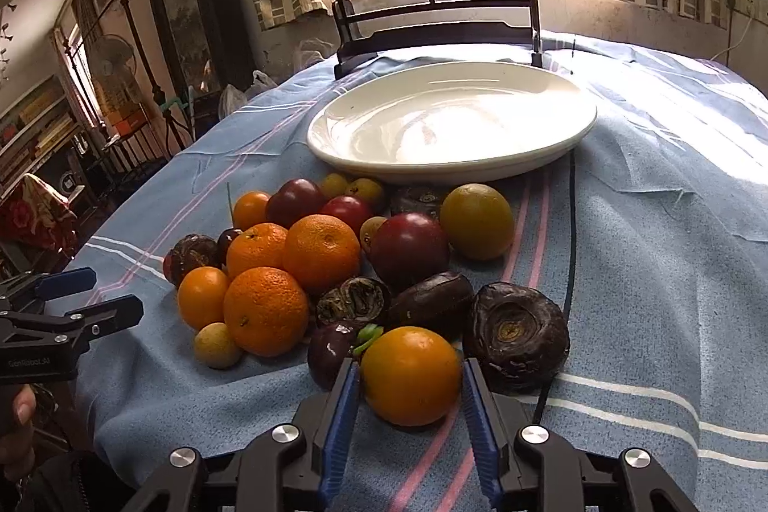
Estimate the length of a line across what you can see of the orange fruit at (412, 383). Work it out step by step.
Actual size ≈ 3.6 cm
Opposite edges: (405, 326), (419, 427)
Apparent size = √((419 − 405)² + (427 − 326)²) = 102 px
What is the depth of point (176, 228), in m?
0.290
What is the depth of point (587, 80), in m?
0.378
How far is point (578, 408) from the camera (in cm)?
11.9
